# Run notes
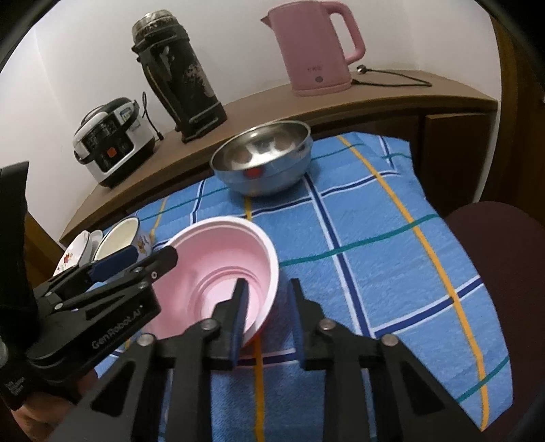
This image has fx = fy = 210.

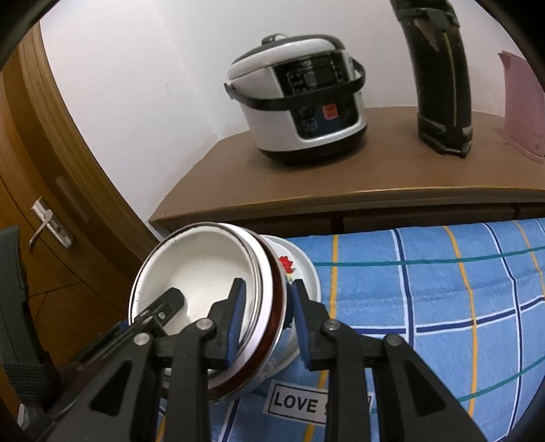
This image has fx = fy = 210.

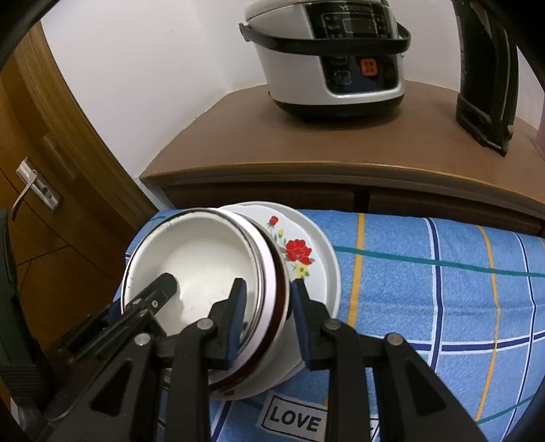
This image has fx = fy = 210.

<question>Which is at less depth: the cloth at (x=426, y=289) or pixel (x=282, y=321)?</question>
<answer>Pixel (x=282, y=321).</answer>
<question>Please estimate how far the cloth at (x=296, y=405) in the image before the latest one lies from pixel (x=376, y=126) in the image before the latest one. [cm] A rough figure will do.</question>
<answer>Approximately 48cm.</answer>
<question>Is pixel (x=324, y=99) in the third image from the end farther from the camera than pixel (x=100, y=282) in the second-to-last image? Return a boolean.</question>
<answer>False</answer>
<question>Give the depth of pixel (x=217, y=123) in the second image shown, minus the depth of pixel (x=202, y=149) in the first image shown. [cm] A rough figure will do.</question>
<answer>28cm.</answer>
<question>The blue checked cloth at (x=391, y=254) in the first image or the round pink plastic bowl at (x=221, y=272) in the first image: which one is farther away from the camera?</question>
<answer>The round pink plastic bowl.</answer>
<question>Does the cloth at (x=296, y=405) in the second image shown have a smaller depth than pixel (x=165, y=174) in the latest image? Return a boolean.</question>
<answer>True</answer>
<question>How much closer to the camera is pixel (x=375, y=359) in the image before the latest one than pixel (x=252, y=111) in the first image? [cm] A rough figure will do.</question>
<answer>34cm.</answer>
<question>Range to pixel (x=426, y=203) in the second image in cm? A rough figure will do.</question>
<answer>Approximately 21cm.</answer>
